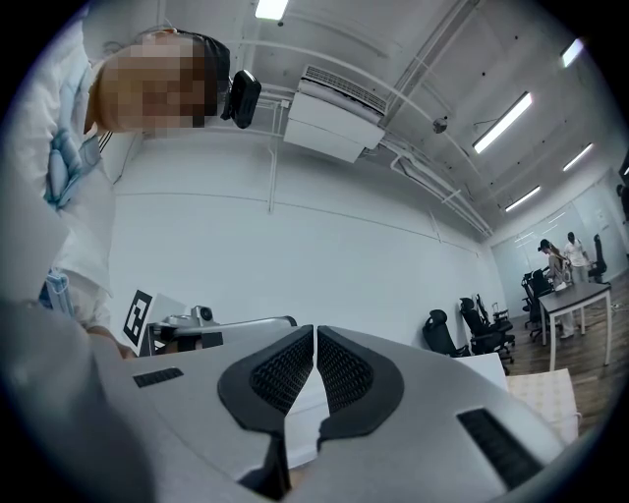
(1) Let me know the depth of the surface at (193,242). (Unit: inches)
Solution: 34.4 inches.
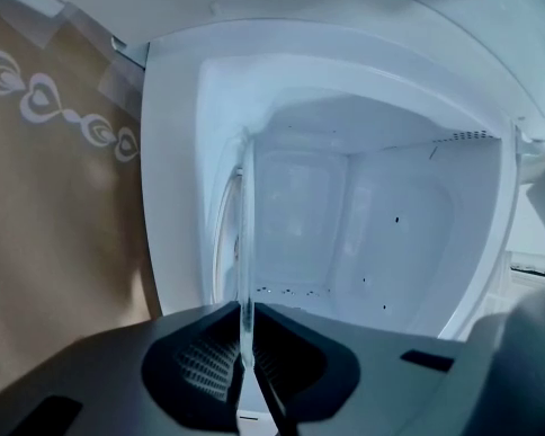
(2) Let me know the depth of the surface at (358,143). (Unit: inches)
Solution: 8.9 inches.
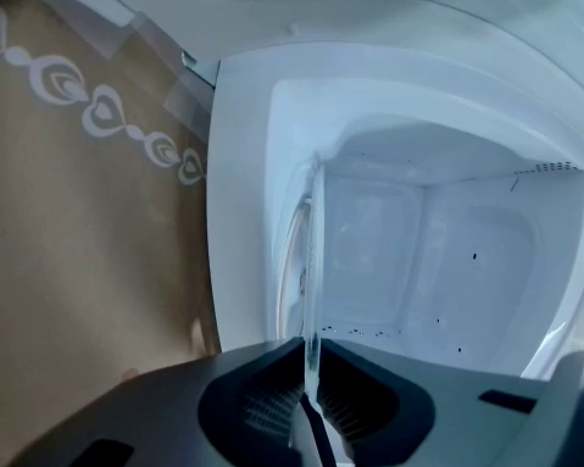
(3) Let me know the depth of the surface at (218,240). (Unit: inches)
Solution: 3.2 inches.
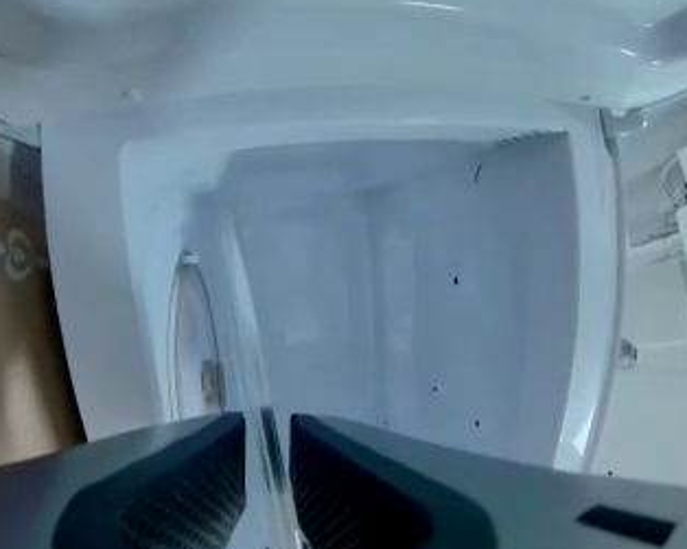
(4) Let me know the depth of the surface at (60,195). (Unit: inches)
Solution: 3.0 inches.
